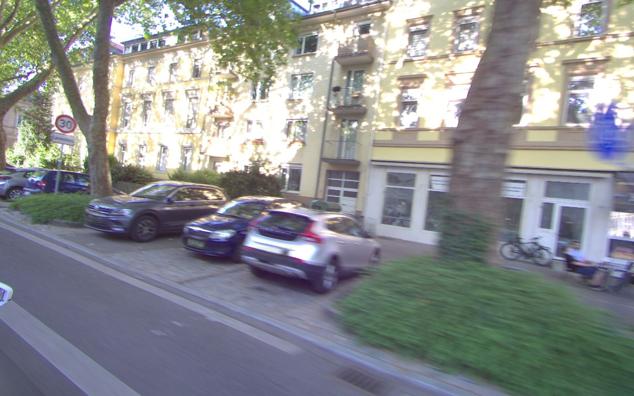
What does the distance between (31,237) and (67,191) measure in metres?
6.29

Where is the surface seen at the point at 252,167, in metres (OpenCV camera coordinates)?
(-3.37, -1.96, 16.59)

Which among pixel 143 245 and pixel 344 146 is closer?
pixel 143 245

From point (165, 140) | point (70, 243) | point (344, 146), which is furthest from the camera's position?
point (165, 140)

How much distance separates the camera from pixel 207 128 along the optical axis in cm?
2490

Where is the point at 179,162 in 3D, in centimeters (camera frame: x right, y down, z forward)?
(-1120, -349, 2633)

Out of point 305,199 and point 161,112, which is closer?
point 305,199

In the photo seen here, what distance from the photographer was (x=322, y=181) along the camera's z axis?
19.4 metres

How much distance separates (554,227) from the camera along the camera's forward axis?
44.4ft

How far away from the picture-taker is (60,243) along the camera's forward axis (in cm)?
768

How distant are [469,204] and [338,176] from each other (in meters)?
14.2

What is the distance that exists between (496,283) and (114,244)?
327 inches

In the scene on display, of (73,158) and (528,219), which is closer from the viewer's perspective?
(528,219)

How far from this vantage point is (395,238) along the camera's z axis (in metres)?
16.9

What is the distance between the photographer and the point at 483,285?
419 centimetres

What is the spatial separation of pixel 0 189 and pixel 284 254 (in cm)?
1454

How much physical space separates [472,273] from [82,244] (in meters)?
8.38

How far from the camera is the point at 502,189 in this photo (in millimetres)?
5013

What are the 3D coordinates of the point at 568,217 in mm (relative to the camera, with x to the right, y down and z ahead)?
(10239, 413, 13345)

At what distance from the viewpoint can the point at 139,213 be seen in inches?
330

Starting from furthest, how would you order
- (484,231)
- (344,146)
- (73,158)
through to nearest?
(73,158), (344,146), (484,231)

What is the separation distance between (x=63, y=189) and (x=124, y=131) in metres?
20.4

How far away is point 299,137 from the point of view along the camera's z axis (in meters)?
20.8
